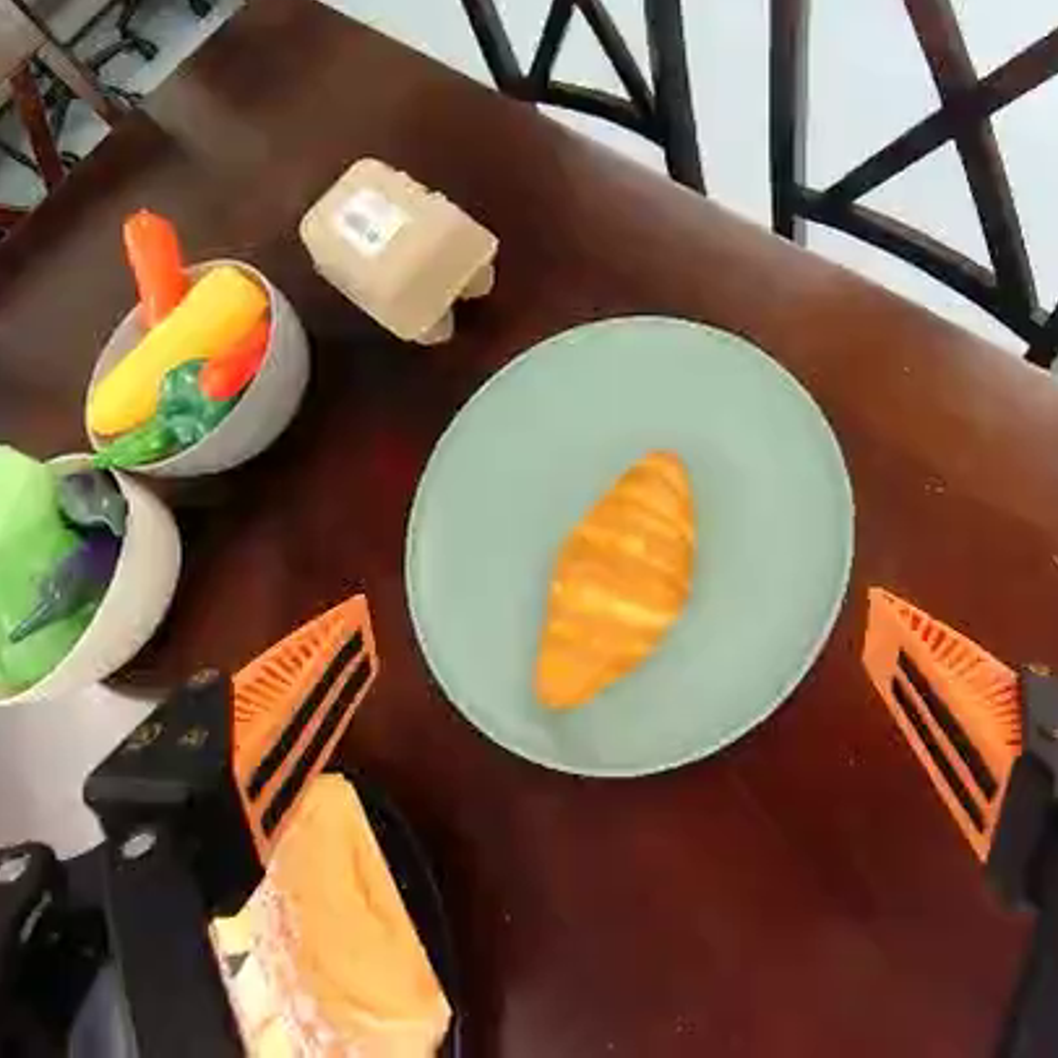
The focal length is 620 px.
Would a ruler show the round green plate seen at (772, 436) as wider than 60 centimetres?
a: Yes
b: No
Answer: b
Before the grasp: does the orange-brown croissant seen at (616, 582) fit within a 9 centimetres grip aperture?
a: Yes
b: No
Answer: a
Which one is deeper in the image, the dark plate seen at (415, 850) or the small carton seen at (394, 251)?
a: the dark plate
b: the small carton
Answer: b
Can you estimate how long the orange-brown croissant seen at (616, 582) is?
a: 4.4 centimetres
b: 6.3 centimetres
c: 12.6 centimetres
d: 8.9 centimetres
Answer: c
